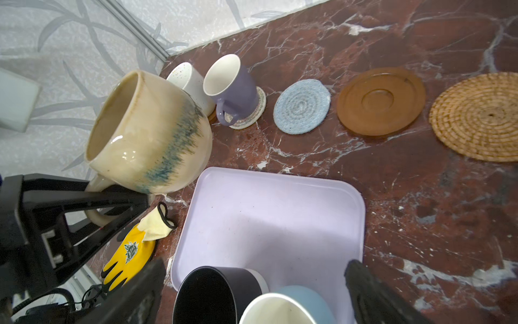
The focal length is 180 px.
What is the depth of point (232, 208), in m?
0.340
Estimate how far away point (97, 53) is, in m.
0.600
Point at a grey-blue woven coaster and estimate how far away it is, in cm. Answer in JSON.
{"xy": [301, 106], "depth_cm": 33.5}
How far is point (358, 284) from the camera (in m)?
0.083
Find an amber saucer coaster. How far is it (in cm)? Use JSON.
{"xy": [381, 101], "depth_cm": 27.1}
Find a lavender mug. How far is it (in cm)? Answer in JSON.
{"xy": [232, 90], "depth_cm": 32.7}
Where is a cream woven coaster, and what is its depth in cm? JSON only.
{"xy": [252, 117], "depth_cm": 38.5}
